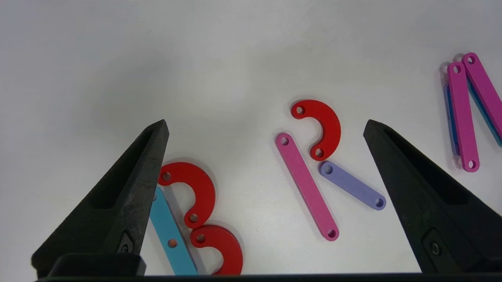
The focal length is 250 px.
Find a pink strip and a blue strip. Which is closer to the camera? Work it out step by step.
Pink strip: pixel (284, 143), depth ~ 27.6 cm
Blue strip: pixel (161, 214), depth ~ 24.9 cm
Depths: 24.9 < 27.6
Answer: blue strip
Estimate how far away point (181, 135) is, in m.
0.26
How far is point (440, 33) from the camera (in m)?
0.30
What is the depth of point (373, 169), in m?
0.29
